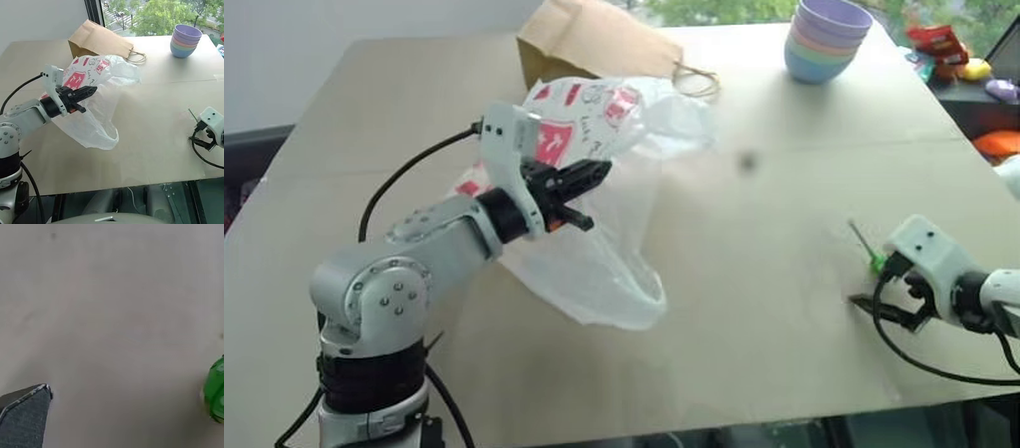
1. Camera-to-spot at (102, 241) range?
approx. 12.2cm
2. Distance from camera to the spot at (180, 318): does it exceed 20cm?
no
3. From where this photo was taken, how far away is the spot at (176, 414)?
approx. 10.5cm
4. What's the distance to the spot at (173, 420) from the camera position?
approx. 10.4cm
